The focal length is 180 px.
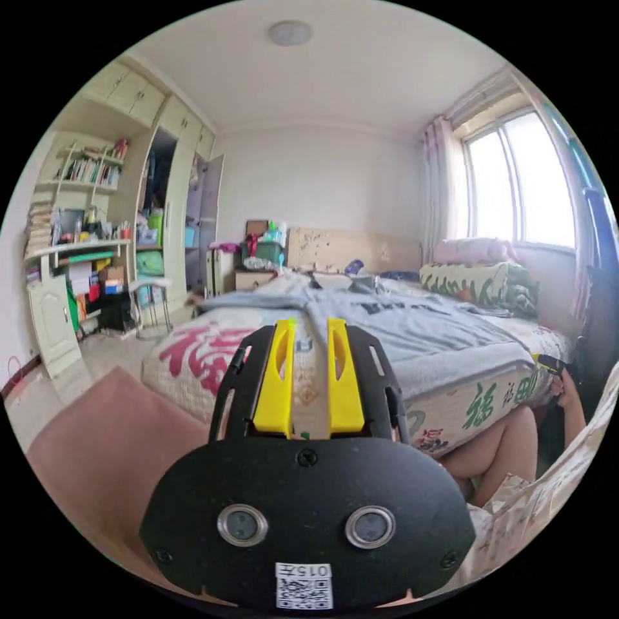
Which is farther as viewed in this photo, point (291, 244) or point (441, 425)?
point (291, 244)

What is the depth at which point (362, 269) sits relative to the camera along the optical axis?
2218 mm

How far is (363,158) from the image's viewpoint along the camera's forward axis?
190.5 cm

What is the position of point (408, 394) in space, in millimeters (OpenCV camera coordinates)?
(130, 107, 216)

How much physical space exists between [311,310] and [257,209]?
7.351ft

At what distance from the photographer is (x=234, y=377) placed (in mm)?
78

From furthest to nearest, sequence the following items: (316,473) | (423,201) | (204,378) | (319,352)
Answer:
(423,201) → (319,352) → (204,378) → (316,473)

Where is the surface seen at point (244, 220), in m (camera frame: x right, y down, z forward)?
(-0.913, -1.271, 2.108)

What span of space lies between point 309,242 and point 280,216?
52.1cm

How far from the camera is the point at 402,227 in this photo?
2200 millimetres

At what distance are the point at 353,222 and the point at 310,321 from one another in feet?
7.28

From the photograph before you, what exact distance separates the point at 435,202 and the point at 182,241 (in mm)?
3116

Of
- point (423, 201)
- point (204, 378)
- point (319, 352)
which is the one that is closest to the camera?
point (204, 378)

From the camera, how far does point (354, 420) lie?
0.204 feet

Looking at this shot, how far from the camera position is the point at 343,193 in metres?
2.06

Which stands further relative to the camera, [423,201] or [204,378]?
[423,201]

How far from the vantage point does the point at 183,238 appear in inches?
69.58

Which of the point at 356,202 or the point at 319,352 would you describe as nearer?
the point at 319,352

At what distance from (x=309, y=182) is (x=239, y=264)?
4.607 ft

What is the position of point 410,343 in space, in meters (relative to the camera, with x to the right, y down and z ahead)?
(0.170, 0.047, 0.291)

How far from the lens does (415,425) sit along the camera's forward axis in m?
0.23

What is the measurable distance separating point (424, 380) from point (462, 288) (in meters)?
1.12

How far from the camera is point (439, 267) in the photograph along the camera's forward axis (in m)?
1.23
